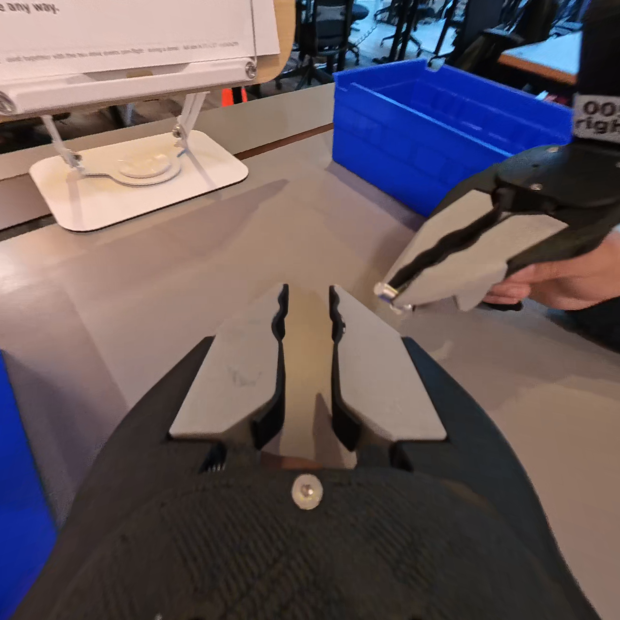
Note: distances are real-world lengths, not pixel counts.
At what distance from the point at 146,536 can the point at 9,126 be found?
193.5cm

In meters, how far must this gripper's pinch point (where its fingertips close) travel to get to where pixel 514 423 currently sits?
0.197

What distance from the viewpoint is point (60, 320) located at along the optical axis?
214mm

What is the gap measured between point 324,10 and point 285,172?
110.81 inches

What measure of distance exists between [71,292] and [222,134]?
1.113 ft

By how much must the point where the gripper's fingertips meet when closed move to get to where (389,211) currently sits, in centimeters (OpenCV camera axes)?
(10.6, -11.8, 19.5)

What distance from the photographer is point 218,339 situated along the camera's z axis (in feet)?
0.304

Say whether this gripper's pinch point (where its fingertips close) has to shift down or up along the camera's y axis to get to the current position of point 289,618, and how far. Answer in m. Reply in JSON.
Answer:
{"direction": "down", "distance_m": 0.058}

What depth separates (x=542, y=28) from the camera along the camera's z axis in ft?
4.720

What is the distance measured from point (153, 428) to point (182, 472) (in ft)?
0.050

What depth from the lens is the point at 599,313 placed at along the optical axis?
241 mm

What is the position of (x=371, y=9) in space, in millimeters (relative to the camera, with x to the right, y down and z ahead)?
(982, -4828, 4175)

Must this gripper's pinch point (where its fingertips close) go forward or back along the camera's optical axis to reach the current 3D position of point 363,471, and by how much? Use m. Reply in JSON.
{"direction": "back", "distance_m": 0.100}

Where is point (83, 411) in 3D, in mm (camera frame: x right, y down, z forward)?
(-155, 69, 178)

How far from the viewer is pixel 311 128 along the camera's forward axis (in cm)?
46.8

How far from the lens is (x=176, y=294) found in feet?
0.788

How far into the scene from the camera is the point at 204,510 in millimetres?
47

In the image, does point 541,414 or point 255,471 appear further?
point 541,414

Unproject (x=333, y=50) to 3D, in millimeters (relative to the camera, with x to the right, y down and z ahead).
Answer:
(210, -2361, 2370)

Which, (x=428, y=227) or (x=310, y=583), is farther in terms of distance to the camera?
(x=428, y=227)

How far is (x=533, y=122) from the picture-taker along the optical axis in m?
0.359

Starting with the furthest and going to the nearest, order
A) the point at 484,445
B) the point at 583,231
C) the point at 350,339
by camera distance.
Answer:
1. the point at 583,231
2. the point at 350,339
3. the point at 484,445

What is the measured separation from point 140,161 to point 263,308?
1.176 feet

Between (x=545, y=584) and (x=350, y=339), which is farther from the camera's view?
(x=350, y=339)

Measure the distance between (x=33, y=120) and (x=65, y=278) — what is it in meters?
1.634

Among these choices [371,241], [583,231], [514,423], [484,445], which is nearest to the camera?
[484,445]

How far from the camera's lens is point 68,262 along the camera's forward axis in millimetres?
248
